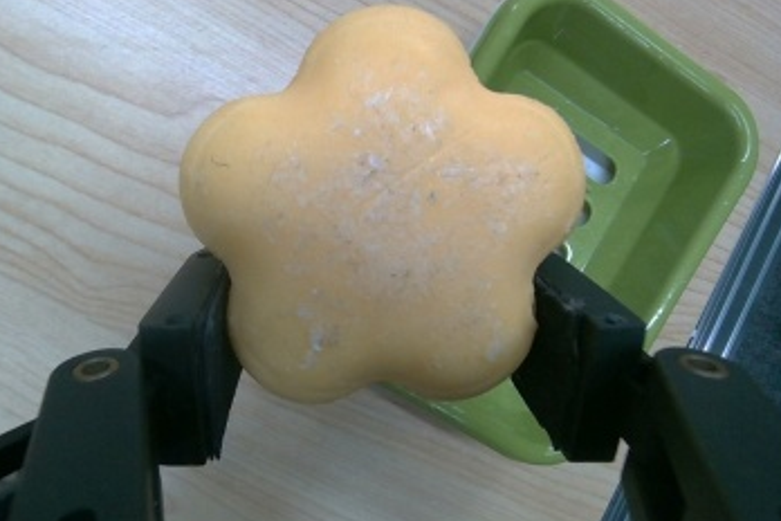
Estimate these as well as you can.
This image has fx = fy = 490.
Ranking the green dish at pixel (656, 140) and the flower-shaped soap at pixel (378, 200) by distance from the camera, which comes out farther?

The green dish.

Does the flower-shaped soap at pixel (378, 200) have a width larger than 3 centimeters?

Yep.

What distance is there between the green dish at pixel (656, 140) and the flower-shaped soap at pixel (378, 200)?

About 15.1 centimeters.

